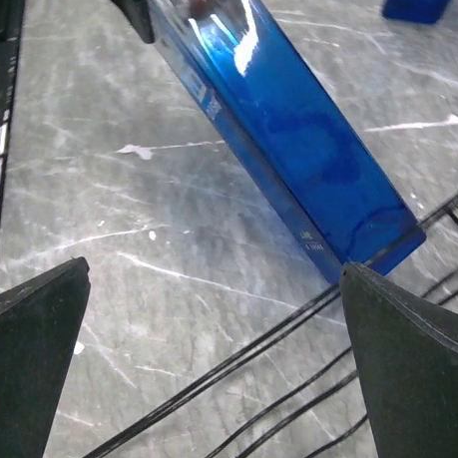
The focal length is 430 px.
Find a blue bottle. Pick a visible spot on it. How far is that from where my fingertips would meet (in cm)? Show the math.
Where the fingertips would meet: pixel (211, 273), depth ≈ 14.9 cm
Blue bottle: pixel (415, 3), depth ≈ 42.2 cm
Ahead = object depth - fingertip depth = 42.2 - 14.9 = 27.3 cm
Right of the fingertips ≈ 19.0 cm
Down from the fingertips ≈ -23.0 cm
Straight-line distance = √(ahead² + right² + down²) = √(27.3² + 19.0² + (-23.0)²) = 40.4 cm
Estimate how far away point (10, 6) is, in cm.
46.0
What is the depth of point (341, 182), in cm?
27.4
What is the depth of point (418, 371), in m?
0.09
